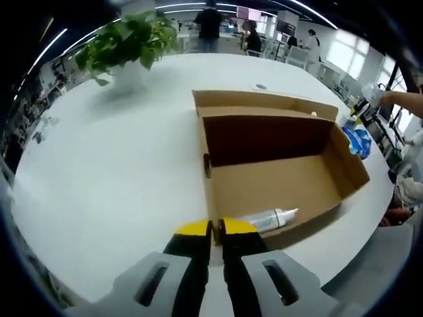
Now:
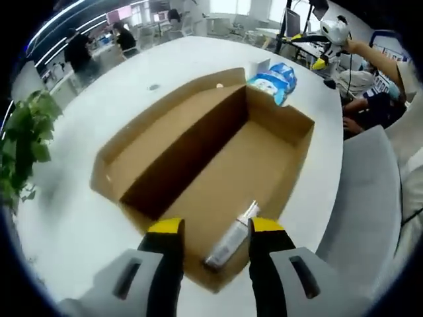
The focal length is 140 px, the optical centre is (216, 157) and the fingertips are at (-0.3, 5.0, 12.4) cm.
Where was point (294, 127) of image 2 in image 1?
[352, 180]
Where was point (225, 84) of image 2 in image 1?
[319, 115]
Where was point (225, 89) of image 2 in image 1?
[318, 116]
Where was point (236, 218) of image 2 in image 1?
[275, 210]
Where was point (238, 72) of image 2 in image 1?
[332, 111]
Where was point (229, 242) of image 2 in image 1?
[258, 223]
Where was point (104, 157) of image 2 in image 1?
[197, 98]
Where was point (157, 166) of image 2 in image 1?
[238, 122]
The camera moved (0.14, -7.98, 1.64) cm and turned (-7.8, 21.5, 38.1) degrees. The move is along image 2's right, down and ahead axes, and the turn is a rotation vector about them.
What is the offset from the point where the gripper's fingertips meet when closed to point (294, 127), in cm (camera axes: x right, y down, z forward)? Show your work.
In image 1: (352, 180)
Lens distortion: too large to triangulate
Depth by eye ~ 23.8 cm
Right of the camera ~ 15.2 cm
Down from the camera ~ -5.9 cm
From the fingertips = (right, down, depth) - fingertips = (15.2, -5.9, 23.8) - (-0.3, 5.0, 12.4) = (15.5, -10.9, 11.4) cm
Would closing now pinch that exact spot? no
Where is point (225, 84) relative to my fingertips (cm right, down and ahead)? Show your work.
In image 1: (319, 115)
Lens distortion: too large to triangulate
Depth by eye ~ 28.0 cm
Right of the camera ~ 2.0 cm
Down from the camera ~ -16.3 cm
From the fingertips = (right, down, depth) - fingertips = (2.0, -16.3, 28.0) - (-0.3, 5.0, 12.4) = (2.3, -21.3, 15.6) cm
Would closing now pinch that exact spot? no
